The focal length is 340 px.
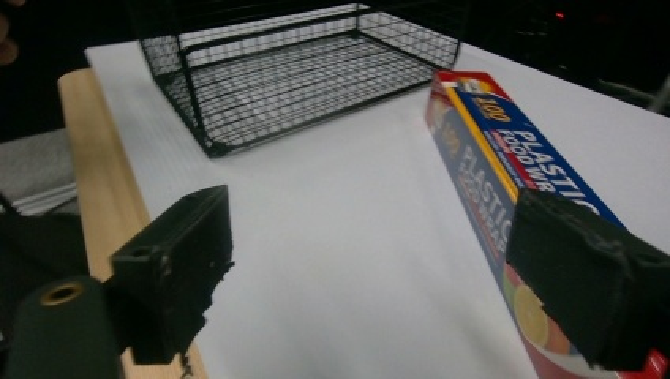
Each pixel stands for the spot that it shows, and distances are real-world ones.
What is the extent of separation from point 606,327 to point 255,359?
0.16 metres

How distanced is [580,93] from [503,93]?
19.3cm

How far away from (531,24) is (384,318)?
167.5 cm

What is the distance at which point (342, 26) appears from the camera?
21.97 inches

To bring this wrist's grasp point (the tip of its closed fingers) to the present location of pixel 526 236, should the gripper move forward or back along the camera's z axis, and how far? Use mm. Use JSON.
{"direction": "back", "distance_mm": 26}

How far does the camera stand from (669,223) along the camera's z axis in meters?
0.26

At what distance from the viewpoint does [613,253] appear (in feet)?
0.21

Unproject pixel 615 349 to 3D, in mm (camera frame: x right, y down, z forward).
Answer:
(53, 30, 64)

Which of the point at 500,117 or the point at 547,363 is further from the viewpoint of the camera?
the point at 500,117

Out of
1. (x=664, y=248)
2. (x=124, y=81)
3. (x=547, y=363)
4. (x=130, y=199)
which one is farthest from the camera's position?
(x=124, y=81)

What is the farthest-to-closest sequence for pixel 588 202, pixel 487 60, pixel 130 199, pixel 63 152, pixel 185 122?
pixel 63 152 > pixel 487 60 > pixel 185 122 > pixel 130 199 > pixel 588 202

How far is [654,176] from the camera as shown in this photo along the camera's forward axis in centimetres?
29.9

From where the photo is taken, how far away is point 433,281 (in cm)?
21.9

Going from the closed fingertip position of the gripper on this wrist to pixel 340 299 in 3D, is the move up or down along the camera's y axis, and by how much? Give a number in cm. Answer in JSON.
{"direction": "down", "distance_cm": 6.1}

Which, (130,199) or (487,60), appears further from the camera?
(487,60)

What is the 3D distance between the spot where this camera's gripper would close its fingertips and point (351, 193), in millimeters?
166

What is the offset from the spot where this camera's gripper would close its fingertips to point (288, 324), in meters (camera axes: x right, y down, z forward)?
(-0.035, 0.071, 0.084)

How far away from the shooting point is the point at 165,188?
0.917 feet

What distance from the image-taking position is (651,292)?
0.197 ft

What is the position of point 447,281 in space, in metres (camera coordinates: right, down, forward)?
(0.072, 0.059, 0.219)

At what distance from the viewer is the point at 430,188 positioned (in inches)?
11.18

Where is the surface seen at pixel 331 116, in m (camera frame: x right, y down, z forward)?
(-0.003, -0.076, 0.359)

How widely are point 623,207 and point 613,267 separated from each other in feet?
0.90

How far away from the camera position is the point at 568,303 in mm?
74

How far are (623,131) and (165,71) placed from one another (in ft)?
1.64

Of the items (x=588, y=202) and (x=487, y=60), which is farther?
(x=487, y=60)

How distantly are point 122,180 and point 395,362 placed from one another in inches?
10.88
